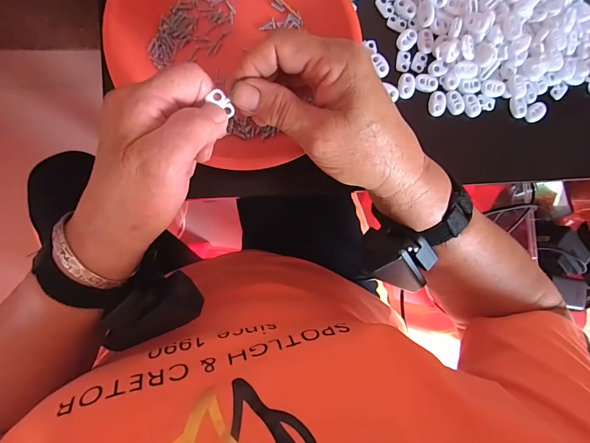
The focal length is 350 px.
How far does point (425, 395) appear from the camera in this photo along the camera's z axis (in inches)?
7.47

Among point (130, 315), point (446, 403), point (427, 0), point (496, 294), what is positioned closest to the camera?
point (446, 403)

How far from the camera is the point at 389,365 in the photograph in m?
0.21

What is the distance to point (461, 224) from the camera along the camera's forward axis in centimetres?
24.8

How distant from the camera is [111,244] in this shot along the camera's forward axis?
0.651ft

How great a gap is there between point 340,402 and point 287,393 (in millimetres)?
29

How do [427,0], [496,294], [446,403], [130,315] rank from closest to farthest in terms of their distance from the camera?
[446,403] → [130,315] → [496,294] → [427,0]

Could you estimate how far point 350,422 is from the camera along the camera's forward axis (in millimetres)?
182

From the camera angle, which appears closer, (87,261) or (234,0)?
(87,261)

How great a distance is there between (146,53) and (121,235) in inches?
6.55

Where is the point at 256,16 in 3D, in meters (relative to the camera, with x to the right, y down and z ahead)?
(-0.033, -0.175, 0.300)

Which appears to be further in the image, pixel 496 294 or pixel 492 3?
pixel 492 3

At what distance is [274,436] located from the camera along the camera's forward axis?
17.4 centimetres

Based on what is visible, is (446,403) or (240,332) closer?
(446,403)

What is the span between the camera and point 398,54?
1.062 feet

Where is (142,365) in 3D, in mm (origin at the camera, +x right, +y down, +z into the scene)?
(-91, 86, 209)

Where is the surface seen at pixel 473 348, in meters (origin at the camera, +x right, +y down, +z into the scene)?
(0.142, 0.101, 0.278)

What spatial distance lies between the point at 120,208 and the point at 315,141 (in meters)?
0.11

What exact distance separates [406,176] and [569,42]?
0.27 metres

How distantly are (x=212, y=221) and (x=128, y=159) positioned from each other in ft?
2.82

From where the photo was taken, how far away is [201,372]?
0.668 feet

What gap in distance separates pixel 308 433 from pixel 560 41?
15.69 inches

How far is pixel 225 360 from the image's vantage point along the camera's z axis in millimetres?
211
